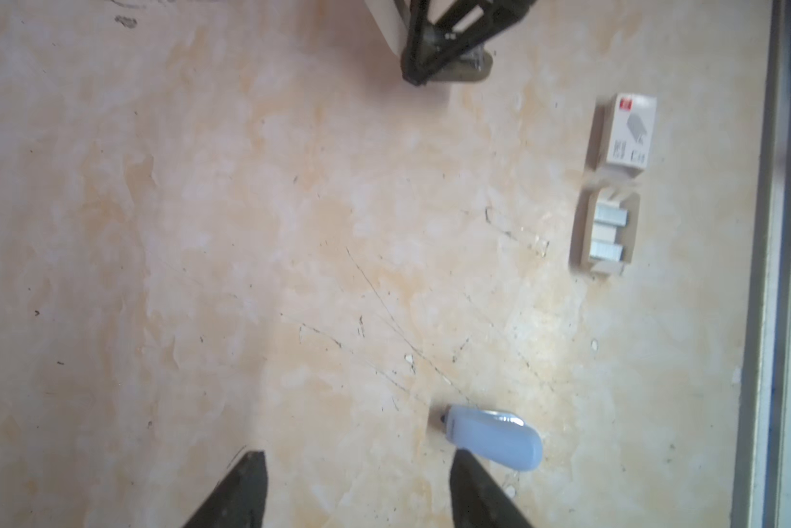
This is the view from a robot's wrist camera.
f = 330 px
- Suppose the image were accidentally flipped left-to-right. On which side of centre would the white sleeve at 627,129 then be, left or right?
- Left.
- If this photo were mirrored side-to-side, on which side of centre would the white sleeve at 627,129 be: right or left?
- Left.
